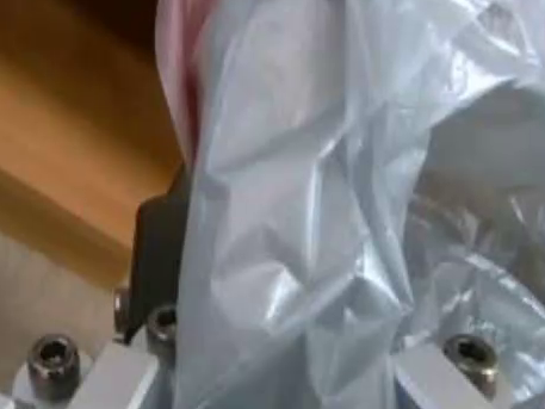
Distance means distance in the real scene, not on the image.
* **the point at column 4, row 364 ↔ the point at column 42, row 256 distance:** 0.081 meters.
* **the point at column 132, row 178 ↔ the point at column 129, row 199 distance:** 0.020 meters.
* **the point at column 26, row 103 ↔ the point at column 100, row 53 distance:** 0.109 meters.
